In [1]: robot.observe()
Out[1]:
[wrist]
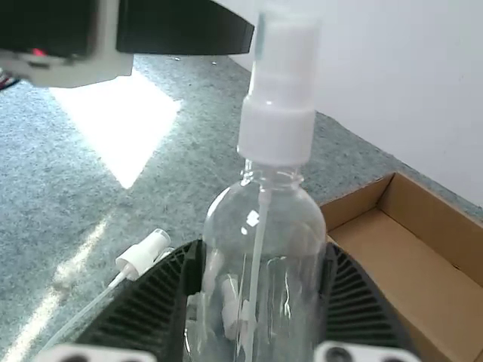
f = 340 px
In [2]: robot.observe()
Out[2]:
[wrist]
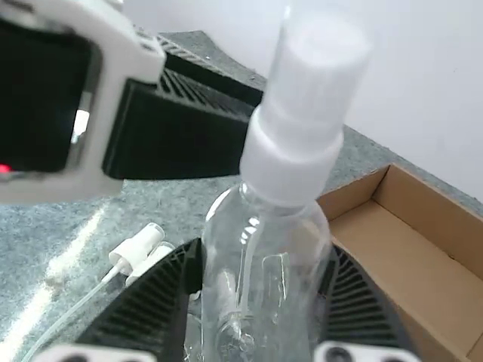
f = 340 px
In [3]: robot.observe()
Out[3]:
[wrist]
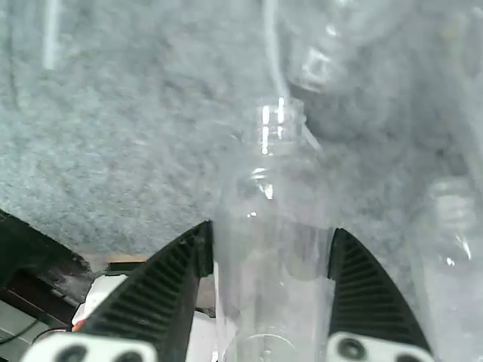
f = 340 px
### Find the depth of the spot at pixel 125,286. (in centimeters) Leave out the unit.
9.6

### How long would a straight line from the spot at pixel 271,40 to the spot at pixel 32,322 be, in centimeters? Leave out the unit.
40.2

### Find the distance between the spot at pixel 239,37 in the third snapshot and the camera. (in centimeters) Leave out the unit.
12.8

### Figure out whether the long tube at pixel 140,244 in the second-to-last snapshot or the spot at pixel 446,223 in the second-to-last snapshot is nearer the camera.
long tube at pixel 140,244 in the second-to-last snapshot

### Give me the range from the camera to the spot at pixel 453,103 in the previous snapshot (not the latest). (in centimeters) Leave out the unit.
46.3

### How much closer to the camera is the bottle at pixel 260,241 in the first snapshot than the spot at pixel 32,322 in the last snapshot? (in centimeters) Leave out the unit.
26.4

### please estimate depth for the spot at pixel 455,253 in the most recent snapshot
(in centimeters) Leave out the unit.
18.6

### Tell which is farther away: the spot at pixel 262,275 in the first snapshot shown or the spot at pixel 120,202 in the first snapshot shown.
spot at pixel 120,202 in the first snapshot shown

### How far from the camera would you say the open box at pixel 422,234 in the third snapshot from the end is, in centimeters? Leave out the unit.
33.9

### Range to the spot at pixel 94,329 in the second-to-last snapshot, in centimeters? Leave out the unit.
8.0

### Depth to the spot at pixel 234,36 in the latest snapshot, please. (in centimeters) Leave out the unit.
12.8

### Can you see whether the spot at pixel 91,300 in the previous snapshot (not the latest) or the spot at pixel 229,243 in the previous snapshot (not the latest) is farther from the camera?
spot at pixel 91,300 in the previous snapshot (not the latest)

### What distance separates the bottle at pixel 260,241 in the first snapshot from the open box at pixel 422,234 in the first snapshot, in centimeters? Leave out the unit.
28.9

